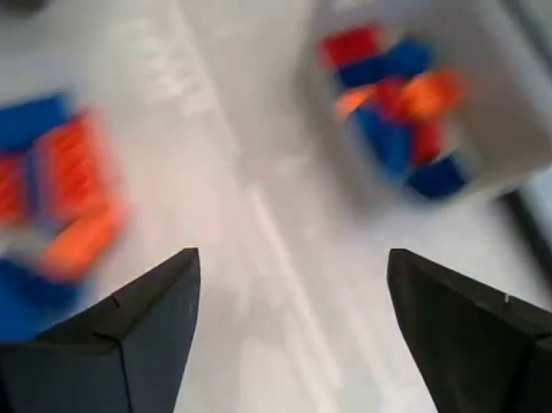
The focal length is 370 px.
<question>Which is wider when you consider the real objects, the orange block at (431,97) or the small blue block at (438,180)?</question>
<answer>The orange block</answer>
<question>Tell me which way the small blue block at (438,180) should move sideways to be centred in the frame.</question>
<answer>Left</answer>
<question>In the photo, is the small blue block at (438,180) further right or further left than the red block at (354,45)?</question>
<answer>Right</answer>
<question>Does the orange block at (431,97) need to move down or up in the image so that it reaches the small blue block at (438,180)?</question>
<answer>Down</answer>
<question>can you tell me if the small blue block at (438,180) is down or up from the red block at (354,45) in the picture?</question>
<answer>Down</answer>
